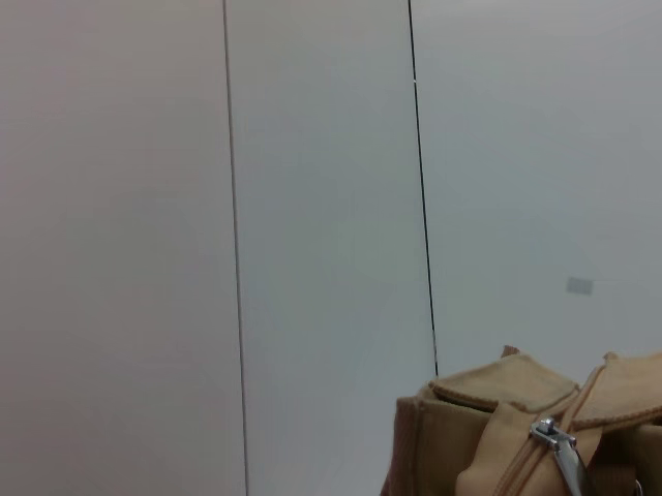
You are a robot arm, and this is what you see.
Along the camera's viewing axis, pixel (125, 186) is 48 cm out.
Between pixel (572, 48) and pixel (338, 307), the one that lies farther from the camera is pixel (572, 48).
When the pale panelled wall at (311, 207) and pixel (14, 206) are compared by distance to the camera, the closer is pixel (14, 206).
